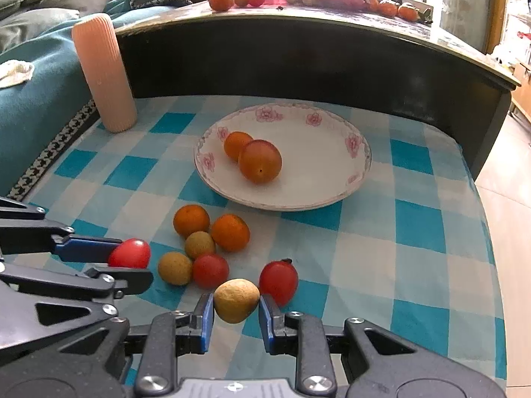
Q1. Give the 3D distance separating the small tan fruit seen at (236, 297) and the pink cylinder seen at (94, 36). Use m. No need to be exact.
A1. 0.37 m

Q2. Is the small tan fruit seen at (236, 297) small enough across to fit a 0.05 m opening?
A2. yes

Q3. Looking at this photo, is the small tan fruit seen at (236, 297) or the pink cylinder seen at (94, 36) farther from where the picture was taken?
A3. the pink cylinder

